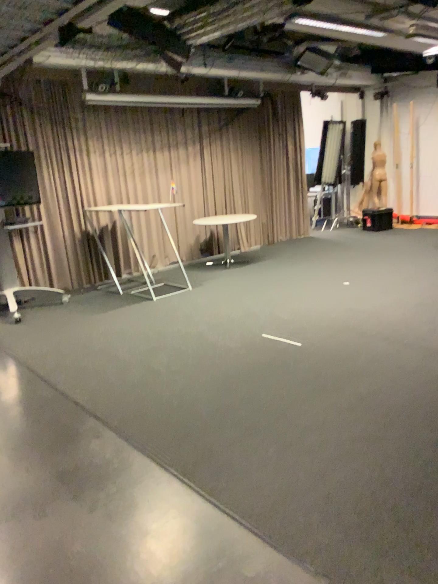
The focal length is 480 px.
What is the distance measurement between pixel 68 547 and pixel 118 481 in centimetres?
45

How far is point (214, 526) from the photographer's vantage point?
6.74 feet

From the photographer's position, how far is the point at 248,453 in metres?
2.56

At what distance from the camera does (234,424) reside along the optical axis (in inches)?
113

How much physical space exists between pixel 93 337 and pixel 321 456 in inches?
107

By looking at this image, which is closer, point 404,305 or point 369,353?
point 369,353

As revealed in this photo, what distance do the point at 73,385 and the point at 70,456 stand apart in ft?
3.15

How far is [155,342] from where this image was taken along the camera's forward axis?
14.4 ft

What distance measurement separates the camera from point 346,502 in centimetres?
215

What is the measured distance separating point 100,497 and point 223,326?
2.55 metres

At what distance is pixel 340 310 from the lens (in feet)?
16.0

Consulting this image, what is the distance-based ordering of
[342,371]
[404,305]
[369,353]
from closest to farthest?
[342,371]
[369,353]
[404,305]

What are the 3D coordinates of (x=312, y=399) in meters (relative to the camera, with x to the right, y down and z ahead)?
(0.61, 0.73, 3.10)

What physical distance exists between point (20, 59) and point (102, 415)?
2.12 meters

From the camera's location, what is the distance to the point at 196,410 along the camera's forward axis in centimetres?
306

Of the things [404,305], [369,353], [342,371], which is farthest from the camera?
[404,305]

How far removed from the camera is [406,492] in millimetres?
2186

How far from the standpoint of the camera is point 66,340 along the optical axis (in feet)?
14.9

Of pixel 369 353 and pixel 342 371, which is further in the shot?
pixel 369 353

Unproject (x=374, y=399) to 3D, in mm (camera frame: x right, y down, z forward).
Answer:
(982, 715, 3031)

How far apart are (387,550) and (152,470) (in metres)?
1.18

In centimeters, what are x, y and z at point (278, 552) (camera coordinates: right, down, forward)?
(24, 105, 190)
